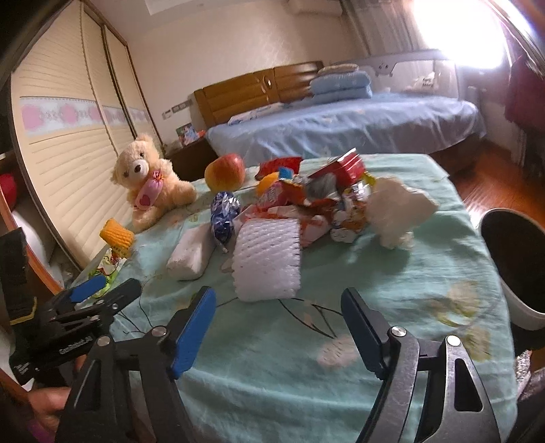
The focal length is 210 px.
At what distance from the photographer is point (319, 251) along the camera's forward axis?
220mm

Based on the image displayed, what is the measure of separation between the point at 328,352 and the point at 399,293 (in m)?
0.078

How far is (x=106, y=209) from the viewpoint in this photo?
0.651 metres

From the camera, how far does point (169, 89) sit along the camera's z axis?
169.2cm

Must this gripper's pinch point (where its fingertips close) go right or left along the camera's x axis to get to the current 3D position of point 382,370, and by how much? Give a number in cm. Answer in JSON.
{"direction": "right", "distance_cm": 3.8}

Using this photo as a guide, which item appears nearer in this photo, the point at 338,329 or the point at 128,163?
the point at 338,329

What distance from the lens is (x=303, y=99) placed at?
198.9 cm

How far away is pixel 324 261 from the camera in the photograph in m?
0.208

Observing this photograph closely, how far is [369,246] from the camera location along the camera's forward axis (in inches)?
8.05

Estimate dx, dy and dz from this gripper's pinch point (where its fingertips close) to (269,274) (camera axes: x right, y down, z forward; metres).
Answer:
(-0.006, -0.003, 0.042)

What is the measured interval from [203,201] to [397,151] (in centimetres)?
70.0

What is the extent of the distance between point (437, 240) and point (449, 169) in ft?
3.747

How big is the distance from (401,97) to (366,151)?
3.385 feet

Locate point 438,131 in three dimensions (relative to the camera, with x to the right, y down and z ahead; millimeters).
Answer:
(783, -493, 691)

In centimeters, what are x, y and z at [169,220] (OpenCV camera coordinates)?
(-23.3, -3.0, 41.6)

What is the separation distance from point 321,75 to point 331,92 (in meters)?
0.200

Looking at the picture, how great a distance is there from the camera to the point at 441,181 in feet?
0.826

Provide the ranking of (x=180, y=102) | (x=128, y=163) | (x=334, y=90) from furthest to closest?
(x=180, y=102) → (x=334, y=90) → (x=128, y=163)

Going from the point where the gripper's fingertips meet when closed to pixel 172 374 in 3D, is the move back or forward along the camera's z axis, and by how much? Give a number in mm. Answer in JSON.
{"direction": "back", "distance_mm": 73}

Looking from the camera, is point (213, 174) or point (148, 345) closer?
point (148, 345)

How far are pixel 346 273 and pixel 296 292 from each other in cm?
5.0

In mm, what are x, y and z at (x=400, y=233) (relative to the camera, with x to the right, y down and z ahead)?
(118, -1, 174)

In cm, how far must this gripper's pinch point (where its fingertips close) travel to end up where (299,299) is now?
6.0

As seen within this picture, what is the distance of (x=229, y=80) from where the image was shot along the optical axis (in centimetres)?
186.4

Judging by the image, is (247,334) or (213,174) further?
(213,174)

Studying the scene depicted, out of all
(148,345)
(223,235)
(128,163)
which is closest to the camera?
(148,345)

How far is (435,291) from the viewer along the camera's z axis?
0.449ft
